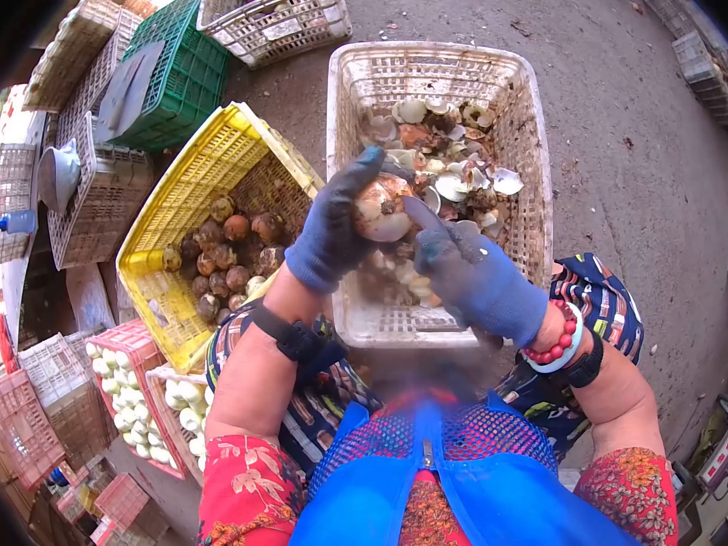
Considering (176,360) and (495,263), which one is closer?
(495,263)

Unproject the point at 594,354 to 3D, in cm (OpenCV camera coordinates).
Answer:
(20.9, 7.1, 18.3)

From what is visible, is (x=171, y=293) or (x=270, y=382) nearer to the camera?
(x=270, y=382)

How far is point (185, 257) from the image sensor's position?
69.0 centimetres

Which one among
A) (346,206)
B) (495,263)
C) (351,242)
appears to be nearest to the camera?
(495,263)

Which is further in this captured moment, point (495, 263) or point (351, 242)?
point (351, 242)

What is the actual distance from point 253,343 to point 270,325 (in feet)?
0.082

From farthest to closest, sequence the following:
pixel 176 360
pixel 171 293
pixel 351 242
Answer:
1. pixel 171 293
2. pixel 176 360
3. pixel 351 242

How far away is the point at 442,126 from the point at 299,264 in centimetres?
52.8

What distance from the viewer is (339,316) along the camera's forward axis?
0.435 metres

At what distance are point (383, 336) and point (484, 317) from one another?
0.845 feet

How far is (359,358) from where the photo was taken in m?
0.754

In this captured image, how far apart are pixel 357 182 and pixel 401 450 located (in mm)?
241

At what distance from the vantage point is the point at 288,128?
68.6 cm

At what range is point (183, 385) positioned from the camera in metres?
0.513

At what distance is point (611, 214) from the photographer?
1.993 ft

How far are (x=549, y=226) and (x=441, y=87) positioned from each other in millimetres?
377

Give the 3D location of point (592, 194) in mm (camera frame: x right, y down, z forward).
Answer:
(680, -255, 612)

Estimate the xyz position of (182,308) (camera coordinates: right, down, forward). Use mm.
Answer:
(-499, 88, 648)

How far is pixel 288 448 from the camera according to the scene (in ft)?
1.026

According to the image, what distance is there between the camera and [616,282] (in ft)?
0.894

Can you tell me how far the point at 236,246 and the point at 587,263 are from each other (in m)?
0.794

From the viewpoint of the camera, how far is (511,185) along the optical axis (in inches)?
18.61
